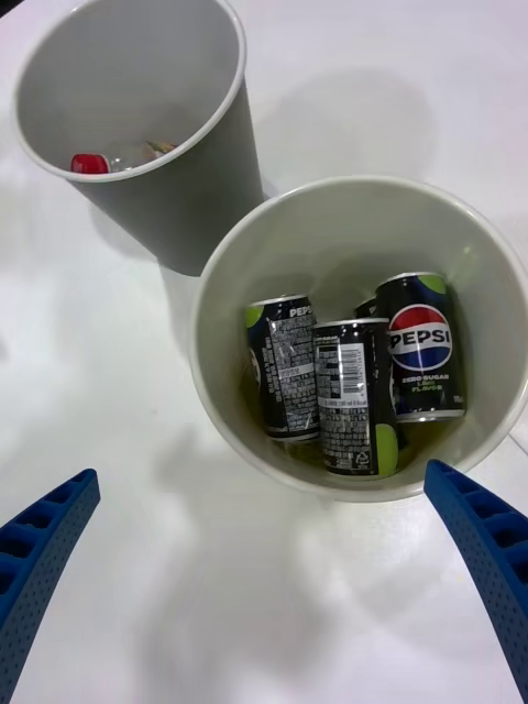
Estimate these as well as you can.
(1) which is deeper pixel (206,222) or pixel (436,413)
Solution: pixel (206,222)
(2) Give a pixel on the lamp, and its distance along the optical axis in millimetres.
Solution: no lamp in this image
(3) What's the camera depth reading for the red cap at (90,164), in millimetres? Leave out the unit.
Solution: 427
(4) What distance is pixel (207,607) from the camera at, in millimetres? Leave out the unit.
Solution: 442
